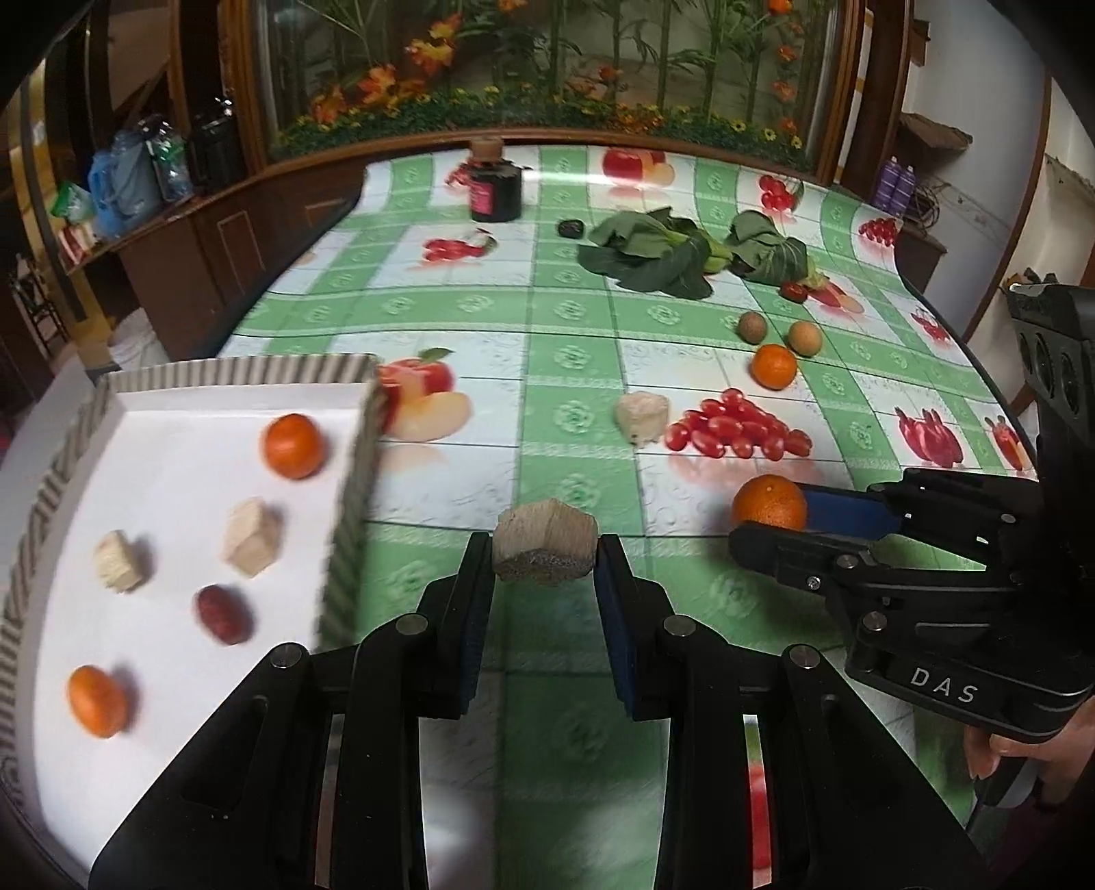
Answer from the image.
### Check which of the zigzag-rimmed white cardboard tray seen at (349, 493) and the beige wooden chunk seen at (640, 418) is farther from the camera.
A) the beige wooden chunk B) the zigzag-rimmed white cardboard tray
A

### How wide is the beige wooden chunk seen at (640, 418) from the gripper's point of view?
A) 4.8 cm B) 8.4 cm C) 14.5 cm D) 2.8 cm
D

